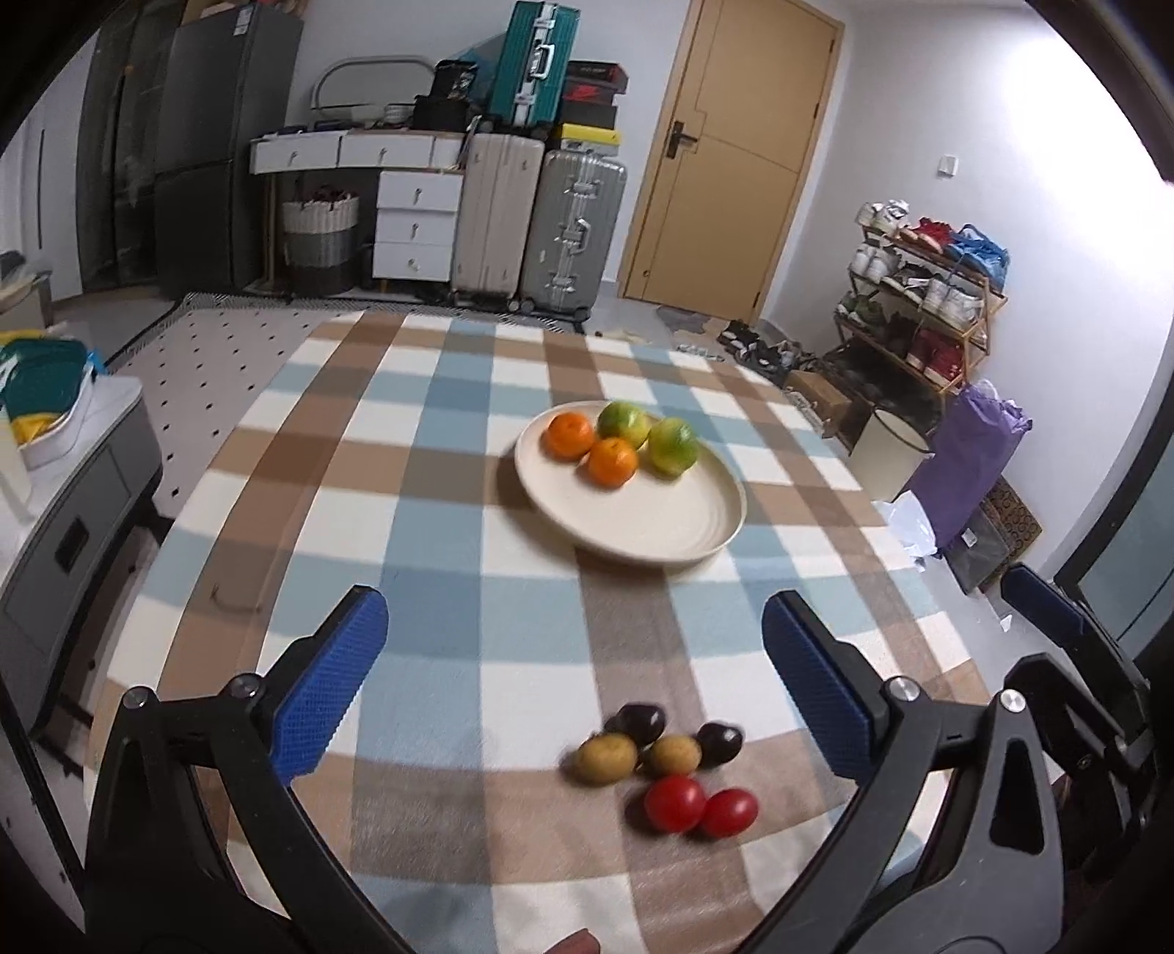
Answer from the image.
teleop here, will the orange @ (x=613, y=461) fit between the pads at 2 cm open? (Y/N)
N.

Please tell me the depth of the orange @ (x=613, y=461) as seen from the camera. [centimetres] Round it.
37 cm.

Pick the farther one: the cream plate @ (x=658, y=521) or the shoe rack @ (x=890, y=293).
The shoe rack.

Looking at this photo, what's the depth of the small red tomato @ (x=674, y=803), in centimetres? Round it.
17 cm.

